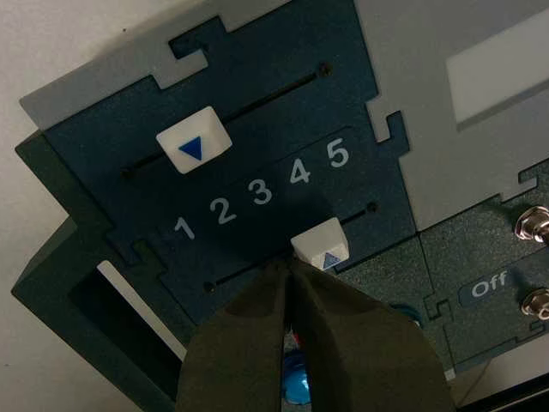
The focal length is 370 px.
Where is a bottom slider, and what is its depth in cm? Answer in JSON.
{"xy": [319, 245], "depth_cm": 13.4}
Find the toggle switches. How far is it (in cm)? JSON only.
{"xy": [539, 227], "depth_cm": 15.5}
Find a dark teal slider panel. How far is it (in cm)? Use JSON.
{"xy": [115, 129], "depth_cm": 11.1}
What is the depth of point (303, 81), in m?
0.12
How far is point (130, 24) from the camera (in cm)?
17.4
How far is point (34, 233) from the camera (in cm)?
21.4
